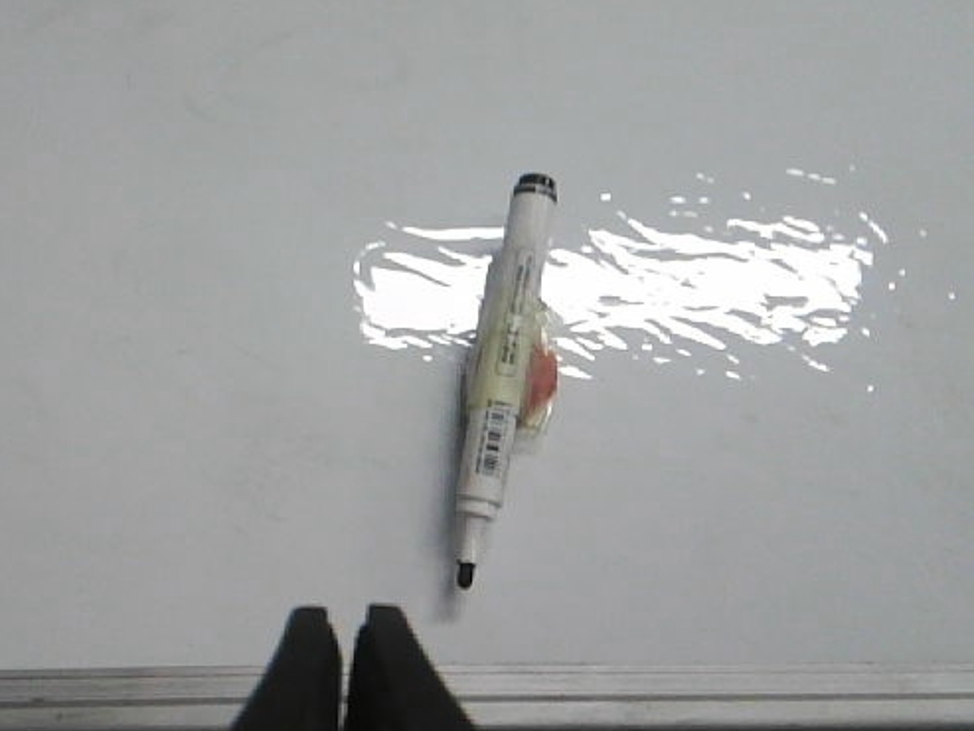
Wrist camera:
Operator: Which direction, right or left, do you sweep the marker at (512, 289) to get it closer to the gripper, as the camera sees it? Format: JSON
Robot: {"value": "left"}
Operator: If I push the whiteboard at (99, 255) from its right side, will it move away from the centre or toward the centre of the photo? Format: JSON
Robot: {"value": "away from the centre"}
